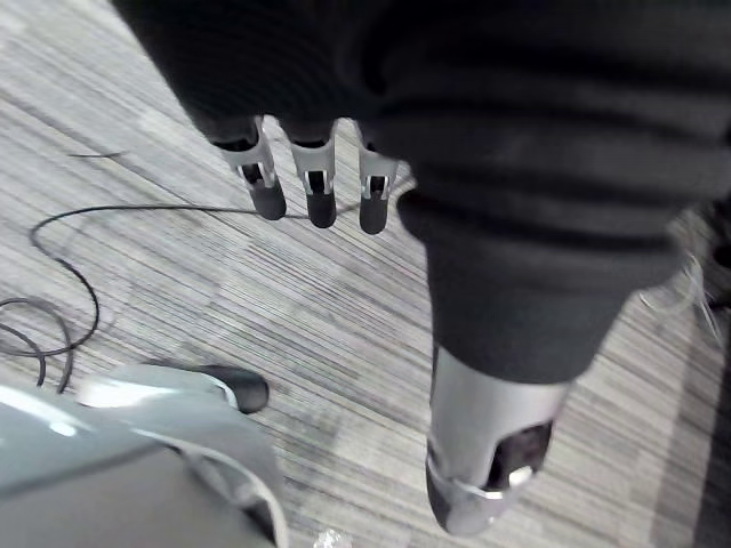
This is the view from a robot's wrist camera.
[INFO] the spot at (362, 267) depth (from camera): 24.3 inches
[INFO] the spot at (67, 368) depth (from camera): 19.0 inches
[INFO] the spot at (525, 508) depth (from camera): 25.3 inches
